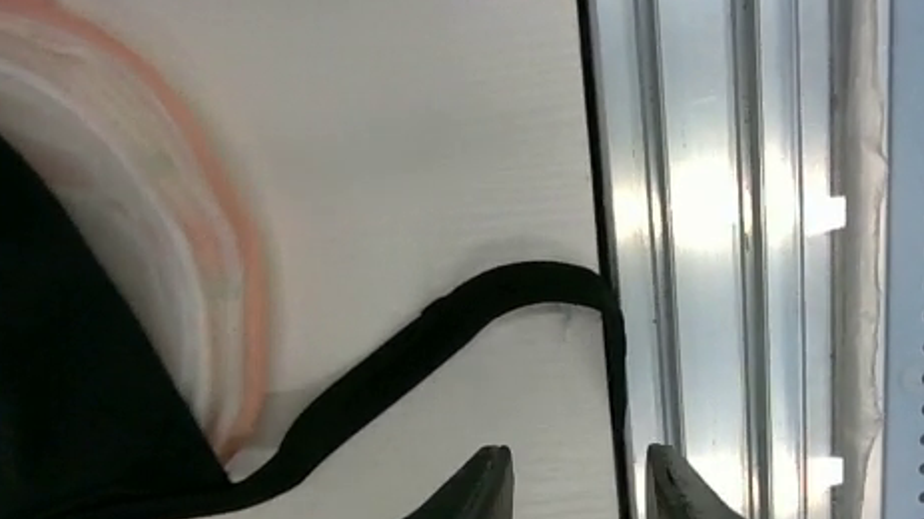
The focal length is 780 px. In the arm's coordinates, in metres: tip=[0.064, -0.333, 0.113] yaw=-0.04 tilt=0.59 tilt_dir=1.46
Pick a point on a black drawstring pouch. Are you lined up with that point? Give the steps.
Black drawstring pouch: pixel (62, 430)
Where the gripper would land: (565, 331)
Gap right in the picture ≈ -0.137 m
Gap up in the picture ≈ -0.011 m
Picture right, in the arm's axes = (cos(yaw), sin(yaw)) = (cos(-0.04), sin(-0.04)) = (0.999, -0.040)
Picture up, in the arm's axes = (-sin(yaw), cos(yaw)) = (0.040, 0.999)
Move = gap right × picture right + gap up × picture up = -0.137 × (0.999, -0.040) + (-0.011) × (0.040, 0.999) = (-0.137, -0.006) m
Target = tip + move = (0.064, -0.333) + (-0.137, -0.006) = (-0.073, -0.339) m
Length of the move = √((-0.137)² + (-0.006)²) = 0.137 m
Lined up (within 0.02 m)? 0.137 ≥ 0.02, so no
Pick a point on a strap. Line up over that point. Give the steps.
Strap: pixel (390, 374)
Where the gripper would land: (565, 331)
Gap right in the picture ≈ -0.058 m
Gap up in the picture ≈ -0.012 m
Picture right, in the arm's axes = (cos(yaw), sin(yaw)) = (cos(-0.04), sin(-0.04)) = (0.999, -0.040)
Picture up, in the arm's axes = (-sin(yaw), cos(yaw)) = (0.040, 0.999)
Move = gap right × picture right + gap up × picture up = -0.058 × (0.999, -0.040) + (-0.012) × (0.040, 0.999) = (-0.058, -0.010) m
Target = tip + move = (0.064, -0.333) + (-0.058, -0.010) = (0.006, -0.343) m
Length of the move = √((-0.058)² + (-0.010)²) = 0.059 m
Lined up to begin with (within 0.02 m)? 0.059 ≥ 0.02, so no
